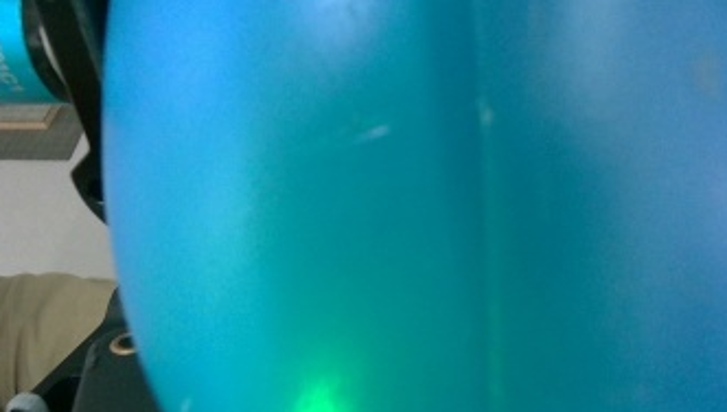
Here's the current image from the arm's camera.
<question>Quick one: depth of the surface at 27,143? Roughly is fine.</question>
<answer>It's 1.33 m away.</answer>
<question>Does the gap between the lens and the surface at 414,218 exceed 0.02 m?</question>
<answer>yes</answer>
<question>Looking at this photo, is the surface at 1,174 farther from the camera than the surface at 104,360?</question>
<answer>yes</answer>
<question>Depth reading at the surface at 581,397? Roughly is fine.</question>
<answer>Approximately 0.05 m.</answer>
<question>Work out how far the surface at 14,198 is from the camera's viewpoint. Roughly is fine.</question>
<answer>Around 1.20 m.</answer>
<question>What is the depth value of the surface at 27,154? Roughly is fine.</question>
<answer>About 1.30 m.</answer>
